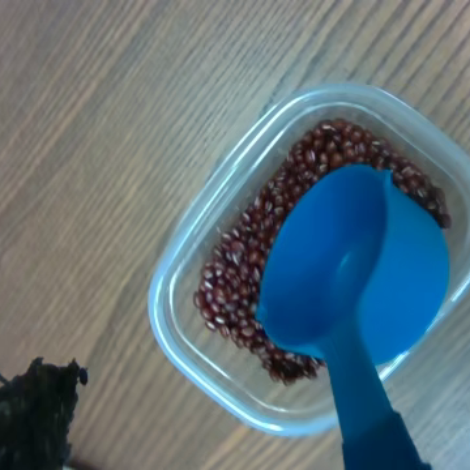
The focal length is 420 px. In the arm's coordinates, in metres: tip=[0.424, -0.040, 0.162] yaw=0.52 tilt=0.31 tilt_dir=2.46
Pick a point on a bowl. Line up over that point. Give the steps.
Bowl: at (290, 410)
Going straight down, the gripper lands at: (309, 285)
Error right in the picture: about -0.009 m
Error up in the picture: about -0.066 m
Picture right, in the arm's axes = (cos(yaw), sin(yaw)) = (cos(0.52), sin(0.52)) = (0.868, 0.497)
Picture up, in the arm's axes = (-sin(yaw), cos(yaw)) = (-0.497, 0.868)
Move = error right * picture right + error up * picture up = -0.009 * (0.868, 0.497) + (-0.066) * (-0.497, 0.868) = (0.025, -0.062) m
New position = tip + move = (0.424, -0.040) + (0.025, -0.062) = (0.449, -0.102) m
Length of the move = sqrt(0.025^2 + (-0.062)^2) = 0.067 m
Lined up before moving (within 0.02 m)? 0.067 >= 0.02, so no
